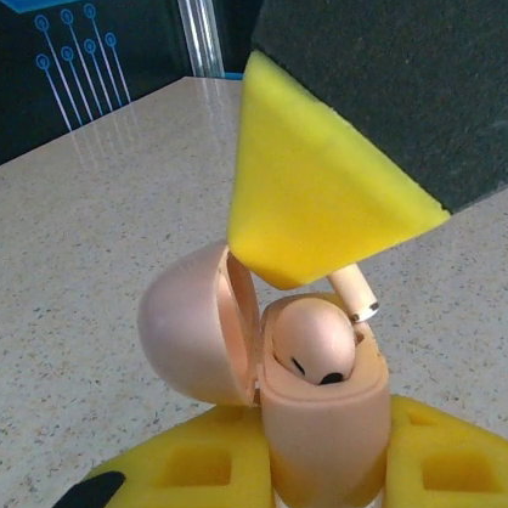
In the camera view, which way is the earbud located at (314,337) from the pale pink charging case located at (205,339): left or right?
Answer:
Right
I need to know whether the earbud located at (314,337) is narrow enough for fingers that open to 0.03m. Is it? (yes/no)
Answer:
Yes
